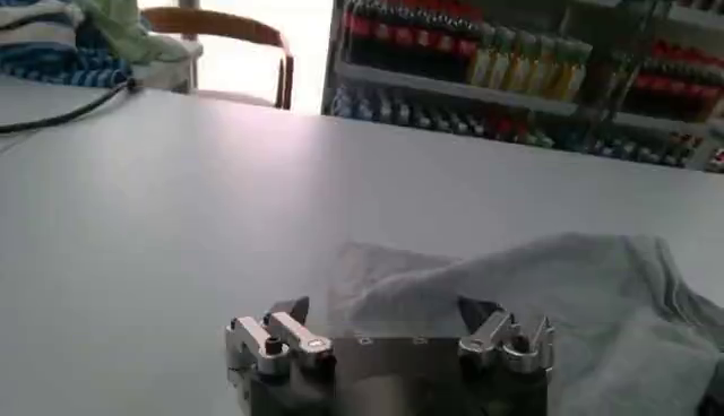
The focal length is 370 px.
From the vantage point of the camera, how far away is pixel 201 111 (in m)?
0.512

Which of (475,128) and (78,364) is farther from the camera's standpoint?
(475,128)

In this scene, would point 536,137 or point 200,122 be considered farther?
point 536,137

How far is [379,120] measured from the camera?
1320mm

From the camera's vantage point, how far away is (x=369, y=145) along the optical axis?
1.684ft

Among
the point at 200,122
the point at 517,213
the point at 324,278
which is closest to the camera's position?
the point at 324,278

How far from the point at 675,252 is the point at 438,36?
101.9 cm

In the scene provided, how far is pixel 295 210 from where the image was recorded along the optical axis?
34.9cm

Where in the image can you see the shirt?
(553, 305)

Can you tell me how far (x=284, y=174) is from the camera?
0.404 meters

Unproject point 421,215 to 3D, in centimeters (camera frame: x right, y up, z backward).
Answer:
(6.0, -0.3, -38.3)

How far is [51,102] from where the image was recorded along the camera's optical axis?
0.452 meters

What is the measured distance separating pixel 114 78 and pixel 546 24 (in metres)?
1.620

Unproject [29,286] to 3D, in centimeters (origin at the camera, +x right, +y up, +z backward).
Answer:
(-20.3, -4.5, -22.6)

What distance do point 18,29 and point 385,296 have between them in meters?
0.623

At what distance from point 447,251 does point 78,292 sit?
274 mm

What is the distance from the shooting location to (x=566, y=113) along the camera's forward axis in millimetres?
1381

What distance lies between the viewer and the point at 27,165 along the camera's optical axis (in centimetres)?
33.2
